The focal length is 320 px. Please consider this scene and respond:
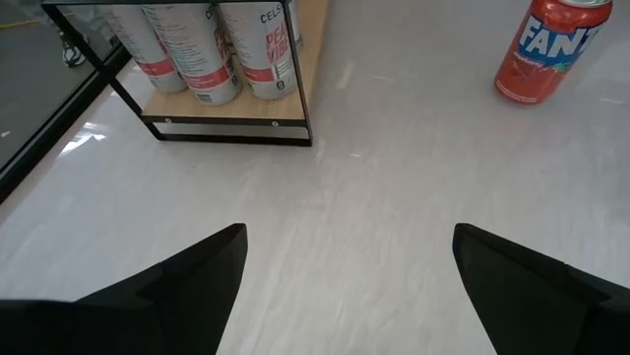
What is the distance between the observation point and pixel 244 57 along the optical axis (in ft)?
1.010

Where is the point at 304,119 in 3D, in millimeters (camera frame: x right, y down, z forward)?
(-14, -64, 338)

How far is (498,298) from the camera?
0.269 feet

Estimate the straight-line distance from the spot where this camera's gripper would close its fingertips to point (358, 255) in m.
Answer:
0.206

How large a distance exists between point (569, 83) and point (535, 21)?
13.3 centimetres

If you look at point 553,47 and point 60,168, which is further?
point 60,168

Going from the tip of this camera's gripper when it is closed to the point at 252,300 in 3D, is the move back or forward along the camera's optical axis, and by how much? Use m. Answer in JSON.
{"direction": "forward", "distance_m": 0.186}

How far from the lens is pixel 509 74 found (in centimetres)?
35.5

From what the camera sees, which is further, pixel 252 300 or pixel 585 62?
pixel 585 62

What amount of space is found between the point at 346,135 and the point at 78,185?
1.080ft

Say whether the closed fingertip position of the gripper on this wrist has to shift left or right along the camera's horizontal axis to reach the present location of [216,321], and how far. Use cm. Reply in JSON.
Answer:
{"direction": "left", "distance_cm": 3.7}

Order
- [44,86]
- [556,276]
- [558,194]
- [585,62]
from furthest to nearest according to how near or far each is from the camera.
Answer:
[44,86] > [585,62] > [558,194] > [556,276]

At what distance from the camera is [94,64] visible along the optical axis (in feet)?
0.996

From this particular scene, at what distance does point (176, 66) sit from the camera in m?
0.318

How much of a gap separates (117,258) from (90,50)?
0.205 meters

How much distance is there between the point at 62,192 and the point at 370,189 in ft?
1.195

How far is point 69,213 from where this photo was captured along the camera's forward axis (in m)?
0.363

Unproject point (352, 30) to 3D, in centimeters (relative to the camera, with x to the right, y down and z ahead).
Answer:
(5.3, -22.4, 47.2)

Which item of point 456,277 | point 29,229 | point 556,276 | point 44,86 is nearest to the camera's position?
point 556,276

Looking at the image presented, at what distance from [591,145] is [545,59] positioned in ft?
0.358

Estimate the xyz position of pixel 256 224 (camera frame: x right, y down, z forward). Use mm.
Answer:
(-64, 45, 333)

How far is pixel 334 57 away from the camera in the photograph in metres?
0.445

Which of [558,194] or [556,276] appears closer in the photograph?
[556,276]

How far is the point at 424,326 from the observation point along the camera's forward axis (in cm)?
27.1

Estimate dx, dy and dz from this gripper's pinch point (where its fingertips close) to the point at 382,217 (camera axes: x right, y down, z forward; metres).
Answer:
(0.056, 0.018, 0.214)

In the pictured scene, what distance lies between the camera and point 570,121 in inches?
14.05
